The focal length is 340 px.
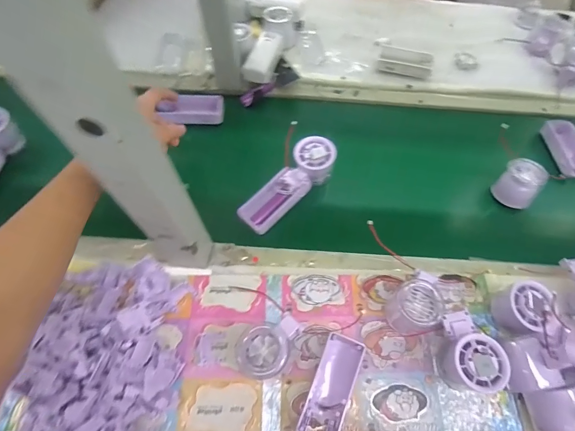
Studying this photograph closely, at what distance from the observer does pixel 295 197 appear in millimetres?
493

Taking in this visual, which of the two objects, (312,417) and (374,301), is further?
(374,301)

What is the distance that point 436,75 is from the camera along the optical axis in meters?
0.634

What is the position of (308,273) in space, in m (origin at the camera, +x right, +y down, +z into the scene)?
(0.029, 0.077, 0.447)

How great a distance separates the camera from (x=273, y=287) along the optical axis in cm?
43.9

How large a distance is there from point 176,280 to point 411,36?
641 millimetres

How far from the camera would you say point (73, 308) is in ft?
1.356

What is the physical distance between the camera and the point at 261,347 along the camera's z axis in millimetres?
372

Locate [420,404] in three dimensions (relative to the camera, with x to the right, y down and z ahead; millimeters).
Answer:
(154, 217, 377)

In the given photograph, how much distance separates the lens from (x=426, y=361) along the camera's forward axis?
1.316ft

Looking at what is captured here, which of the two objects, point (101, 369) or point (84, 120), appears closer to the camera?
point (84, 120)

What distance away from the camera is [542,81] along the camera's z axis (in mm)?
612

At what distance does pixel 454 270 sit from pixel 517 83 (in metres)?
0.429

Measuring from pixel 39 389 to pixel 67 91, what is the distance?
1.032ft

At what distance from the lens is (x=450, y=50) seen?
65.6 centimetres

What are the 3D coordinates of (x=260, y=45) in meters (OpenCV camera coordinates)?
(-0.045, -0.303, 0.608)

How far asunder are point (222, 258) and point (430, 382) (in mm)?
302

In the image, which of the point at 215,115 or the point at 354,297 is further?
the point at 215,115

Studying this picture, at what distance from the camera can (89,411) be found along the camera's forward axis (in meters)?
0.350

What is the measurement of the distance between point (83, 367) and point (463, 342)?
40.8 cm

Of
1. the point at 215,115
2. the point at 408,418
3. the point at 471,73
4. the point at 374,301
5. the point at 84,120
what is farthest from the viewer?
the point at 471,73

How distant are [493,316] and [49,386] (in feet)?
1.663

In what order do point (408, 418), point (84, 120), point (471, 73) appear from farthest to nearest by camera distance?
point (471, 73)
point (408, 418)
point (84, 120)
